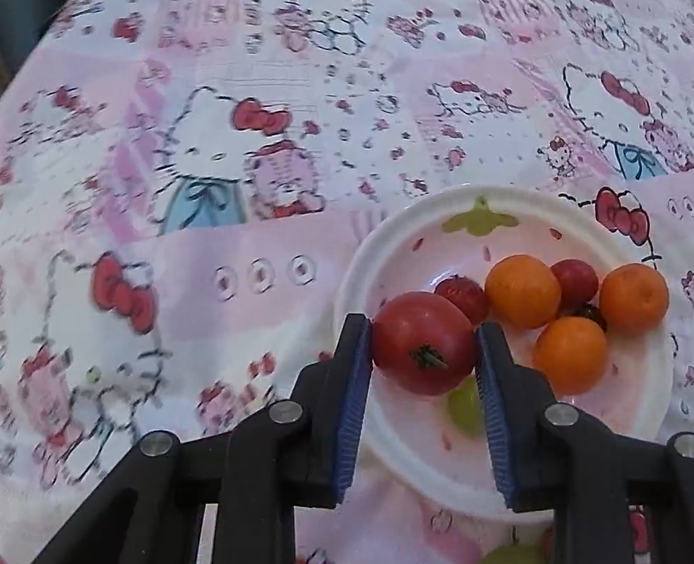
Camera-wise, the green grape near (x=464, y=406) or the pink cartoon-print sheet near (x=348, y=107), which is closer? green grape
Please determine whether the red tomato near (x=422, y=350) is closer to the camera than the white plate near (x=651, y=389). yes
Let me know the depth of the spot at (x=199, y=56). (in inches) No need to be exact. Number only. 12
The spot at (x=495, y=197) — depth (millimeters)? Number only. 257
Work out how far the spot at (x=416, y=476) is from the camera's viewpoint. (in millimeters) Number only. 181
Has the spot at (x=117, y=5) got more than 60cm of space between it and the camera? no
